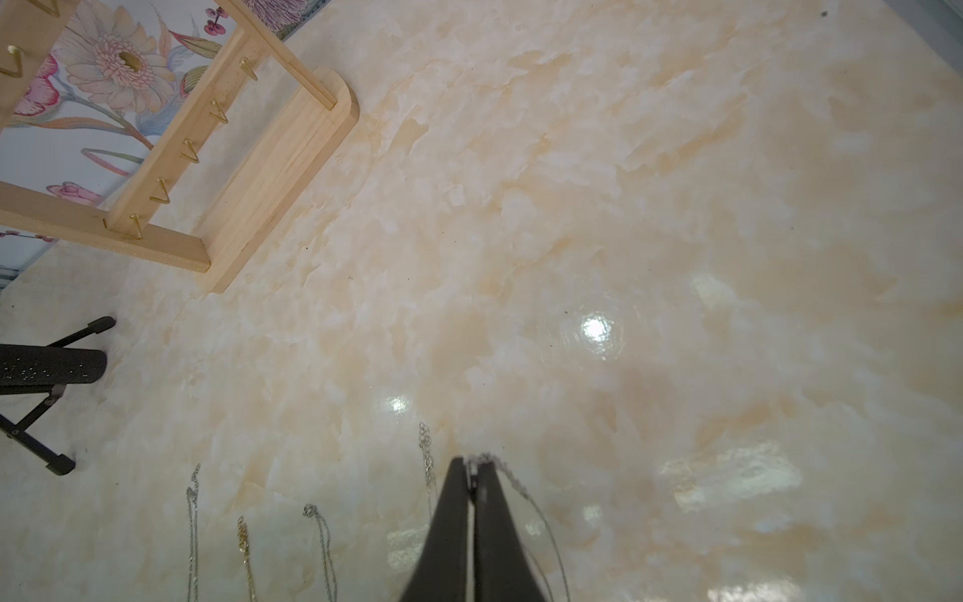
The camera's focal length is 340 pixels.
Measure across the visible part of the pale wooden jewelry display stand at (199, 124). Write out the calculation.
True size ≈ 21.9 cm
Opposite edges: (103, 248), (272, 32)
Apparent size = √((272 - 103)² + (248 - 32)²) = 274 px
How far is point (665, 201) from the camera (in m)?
0.211
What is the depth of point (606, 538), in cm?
19.1
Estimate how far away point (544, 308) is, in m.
0.228
